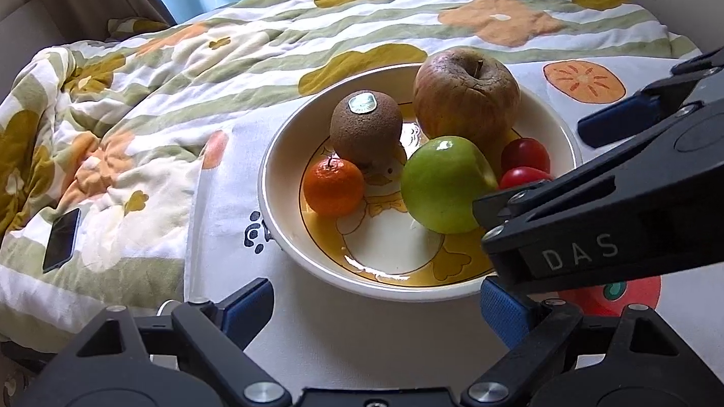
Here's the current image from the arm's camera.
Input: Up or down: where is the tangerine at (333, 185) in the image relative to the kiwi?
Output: down
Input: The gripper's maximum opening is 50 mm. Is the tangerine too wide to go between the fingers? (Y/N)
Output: N.
